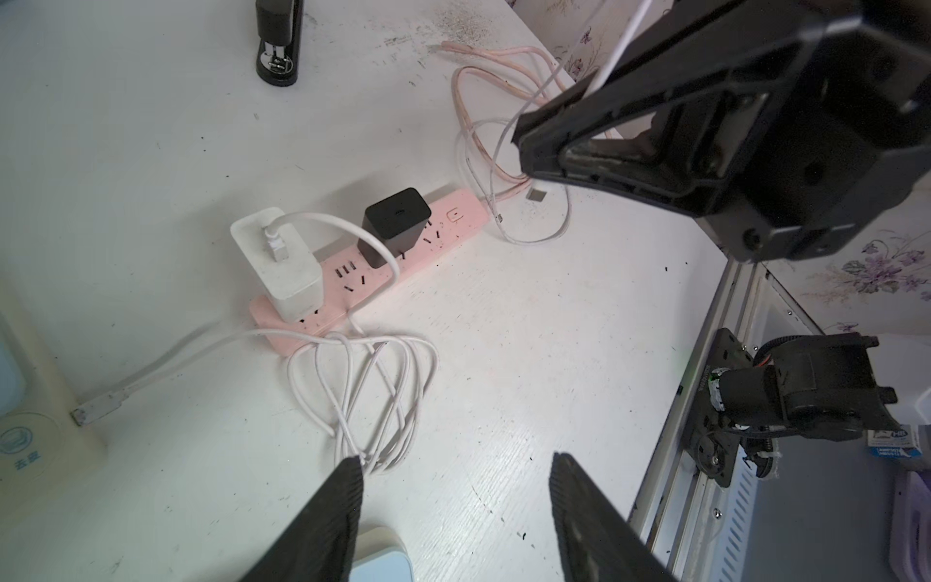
Adding atmospheric haze in post, where far objects fade toward gray, which of the white adapter or the pink power strip would keep more of its original color?
Answer:
the white adapter
Which direction should the pink power strip be nudged, left or right, to bring it sideways toward the white adapter in the picture?
Answer:
left
To bring the white adapter into the middle of the view after focusing on the pink power strip, should I tell the operator to pan right or left?
Answer:
left
Of the white adapter and the pink power strip, is the pink power strip the one that isn't nearer the camera?
Answer:
yes
From the wrist camera's view, which side of the black charger faces away from the gripper: left or right?
Answer:
left
